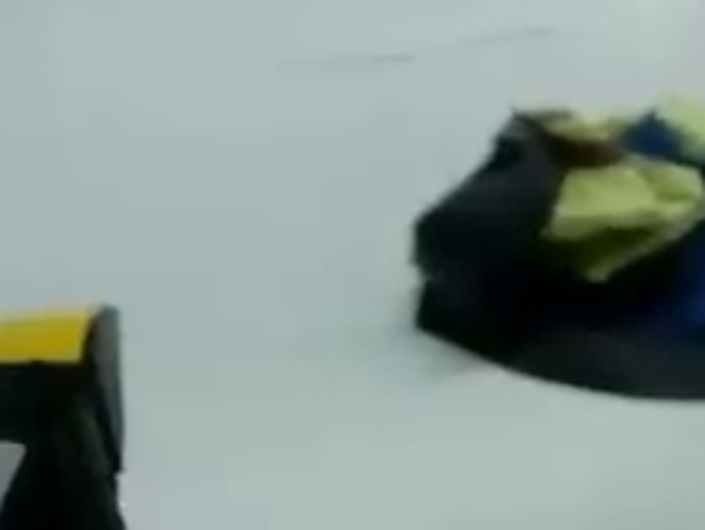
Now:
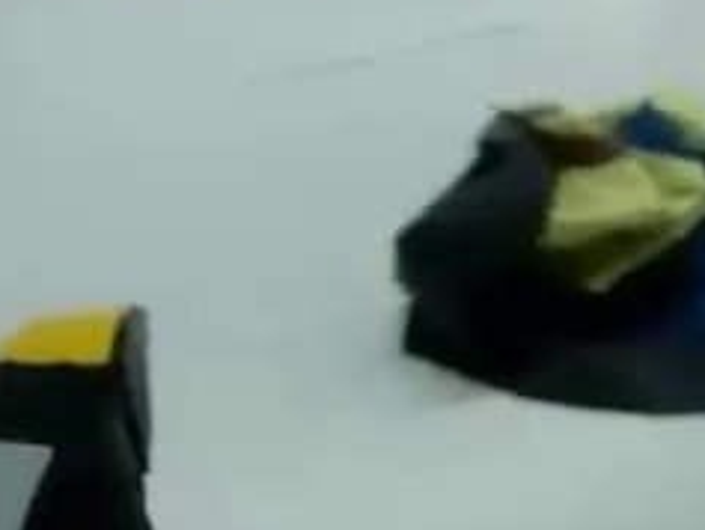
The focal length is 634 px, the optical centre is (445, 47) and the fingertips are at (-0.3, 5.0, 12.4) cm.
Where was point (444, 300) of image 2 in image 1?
[460, 284]
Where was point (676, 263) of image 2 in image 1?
[668, 262]
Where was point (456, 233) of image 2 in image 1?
[472, 222]
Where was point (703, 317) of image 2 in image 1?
[693, 313]
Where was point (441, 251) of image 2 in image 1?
[458, 238]
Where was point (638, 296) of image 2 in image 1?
[631, 289]
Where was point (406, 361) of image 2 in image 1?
[418, 338]
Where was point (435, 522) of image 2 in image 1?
[439, 484]
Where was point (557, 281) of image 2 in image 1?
[569, 273]
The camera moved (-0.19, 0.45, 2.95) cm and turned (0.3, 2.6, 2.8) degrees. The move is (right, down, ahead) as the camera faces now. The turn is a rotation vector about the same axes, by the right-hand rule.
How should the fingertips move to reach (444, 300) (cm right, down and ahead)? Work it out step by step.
Match in image 1: (460, 284)
Lens distortion: too large to triangulate
Depth ≈ 26.4 cm
Right of the camera ≈ 0.0 cm
Down from the camera ≈ 11.2 cm
From the fingertips = (right, down, depth) − fingertips = (0.0, 11.2, 26.4) − (-0.3, 5.0, 12.4) = (0.3, 6.2, 14.0) cm
Between the fingers? no
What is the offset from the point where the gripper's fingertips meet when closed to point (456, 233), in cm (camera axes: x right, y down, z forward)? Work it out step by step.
Match in image 1: (472, 222)
Lens distortion: small
With the camera's turn undone = (472, 222) rotated by (-0.3, -2.6, -2.8) degrees = (452, 225)
Parallax in y = 225 − 233 = -8 px, too small to triangulate
Depth ≈ 26.5 cm
Right of the camera ≈ 0.5 cm
Down from the camera ≈ 8.0 cm
From the fingertips = (right, down, depth) − fingertips = (0.5, 8.0, 26.5) − (-0.3, 5.0, 12.4) = (0.8, 3.0, 14.1) cm
Between the fingers? no
